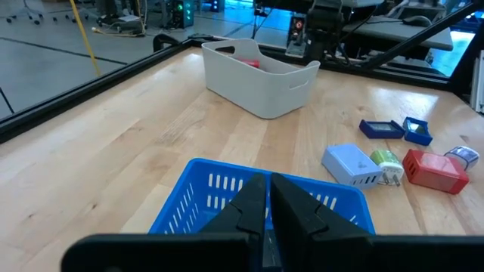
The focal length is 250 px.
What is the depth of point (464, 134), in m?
0.46
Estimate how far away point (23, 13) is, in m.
4.11
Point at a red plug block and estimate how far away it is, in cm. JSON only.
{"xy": [434, 171], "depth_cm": 30.3}
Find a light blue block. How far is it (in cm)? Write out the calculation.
Location: (350, 165)
Edges: (328, 146), (371, 187)
Apparent size = √((371 − 328)² + (187 − 146)²) = 59 px
Physical size ≈ 7.1 cm
Distance = focal length × physical size ÷ apparent size = 250 × 7.1 ÷ 59 = 30.1 cm
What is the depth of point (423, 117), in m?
0.50
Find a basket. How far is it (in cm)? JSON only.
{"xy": [268, 89], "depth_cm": 37.4}
